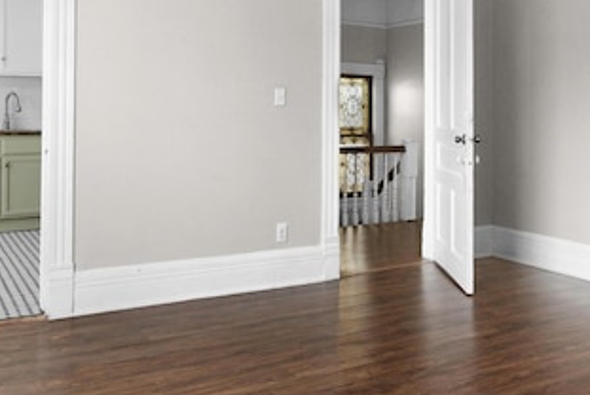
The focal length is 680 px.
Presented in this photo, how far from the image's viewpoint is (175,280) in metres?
4.46

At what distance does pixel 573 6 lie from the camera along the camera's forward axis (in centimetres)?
487

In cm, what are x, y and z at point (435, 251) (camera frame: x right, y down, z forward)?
(113, 42, 545)

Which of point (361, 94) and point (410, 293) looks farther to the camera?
point (361, 94)

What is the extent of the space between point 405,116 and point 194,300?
573 cm

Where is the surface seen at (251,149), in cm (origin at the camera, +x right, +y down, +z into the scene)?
(-29, -34, 463)

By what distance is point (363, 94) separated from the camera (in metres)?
9.90

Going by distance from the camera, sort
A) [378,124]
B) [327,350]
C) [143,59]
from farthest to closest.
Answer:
[378,124] → [143,59] → [327,350]

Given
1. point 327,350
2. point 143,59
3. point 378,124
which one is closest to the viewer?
point 327,350

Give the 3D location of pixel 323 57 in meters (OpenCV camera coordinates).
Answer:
(0.21, -1.01, 4.80)

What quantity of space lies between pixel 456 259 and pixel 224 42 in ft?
7.24

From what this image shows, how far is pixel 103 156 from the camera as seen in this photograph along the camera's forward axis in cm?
417

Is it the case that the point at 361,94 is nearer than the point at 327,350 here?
No

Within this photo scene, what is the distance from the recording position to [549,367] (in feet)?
10.6

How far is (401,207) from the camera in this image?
7.74 m

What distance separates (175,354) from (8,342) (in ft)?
2.96

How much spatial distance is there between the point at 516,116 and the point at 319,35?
1858mm

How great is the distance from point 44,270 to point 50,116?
2.93ft

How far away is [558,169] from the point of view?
515cm

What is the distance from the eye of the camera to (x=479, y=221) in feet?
18.9

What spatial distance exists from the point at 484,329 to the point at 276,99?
2030mm

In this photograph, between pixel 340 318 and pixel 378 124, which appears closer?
pixel 340 318

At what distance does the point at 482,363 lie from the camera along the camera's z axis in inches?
130
